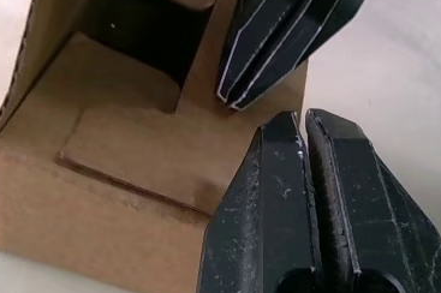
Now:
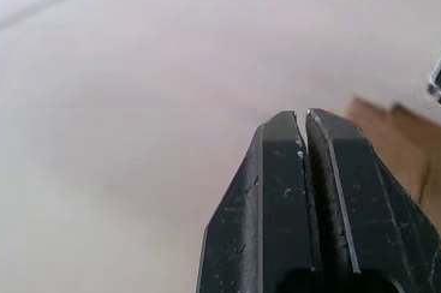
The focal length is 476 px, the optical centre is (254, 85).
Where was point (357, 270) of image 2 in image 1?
on the gripper
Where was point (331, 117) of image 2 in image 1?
on the gripper
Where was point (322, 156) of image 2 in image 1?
on the gripper
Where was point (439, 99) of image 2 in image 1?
moved
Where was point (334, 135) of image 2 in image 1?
on the gripper
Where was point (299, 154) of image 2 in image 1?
on the gripper
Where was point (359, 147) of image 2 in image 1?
on the gripper
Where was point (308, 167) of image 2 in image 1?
on the gripper
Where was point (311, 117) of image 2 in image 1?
on the gripper
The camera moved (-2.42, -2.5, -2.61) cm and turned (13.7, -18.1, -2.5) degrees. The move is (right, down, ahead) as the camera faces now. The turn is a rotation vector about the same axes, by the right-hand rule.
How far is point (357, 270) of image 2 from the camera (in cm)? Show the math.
Same point in image 1: it moves with the camera, so can't triangulate
Estimated depth ≈ 5.6 cm
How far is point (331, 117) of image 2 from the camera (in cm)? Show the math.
Same point in image 1: it moves with the camera, so can't triangulate
Estimated depth ≈ 8.6 cm
